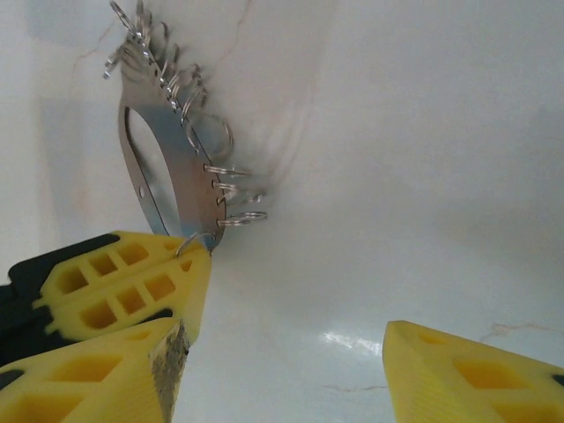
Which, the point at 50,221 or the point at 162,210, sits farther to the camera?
the point at 50,221

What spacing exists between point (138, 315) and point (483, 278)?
0.120 meters

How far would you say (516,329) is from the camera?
0.110 metres

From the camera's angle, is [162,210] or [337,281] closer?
[337,281]

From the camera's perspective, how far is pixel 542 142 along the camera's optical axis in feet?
0.326

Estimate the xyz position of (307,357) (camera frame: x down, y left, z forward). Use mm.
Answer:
(70, -13, 166)

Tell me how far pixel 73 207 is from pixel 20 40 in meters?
0.177

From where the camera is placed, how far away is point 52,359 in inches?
2.70

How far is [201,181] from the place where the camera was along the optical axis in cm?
18.3

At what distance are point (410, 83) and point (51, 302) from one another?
14.6 cm

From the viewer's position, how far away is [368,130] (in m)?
0.131

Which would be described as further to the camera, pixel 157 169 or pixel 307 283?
pixel 157 169

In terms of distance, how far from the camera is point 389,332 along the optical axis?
0.297 ft

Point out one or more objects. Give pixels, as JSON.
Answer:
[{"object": "keyring", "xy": [171, 166]}]

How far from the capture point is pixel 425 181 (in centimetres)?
12.1

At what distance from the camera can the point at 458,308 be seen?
0.394 feet

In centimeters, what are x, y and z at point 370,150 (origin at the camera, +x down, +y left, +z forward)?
(-2.3, -3.4, 13.2)

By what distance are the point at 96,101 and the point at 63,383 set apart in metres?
0.249
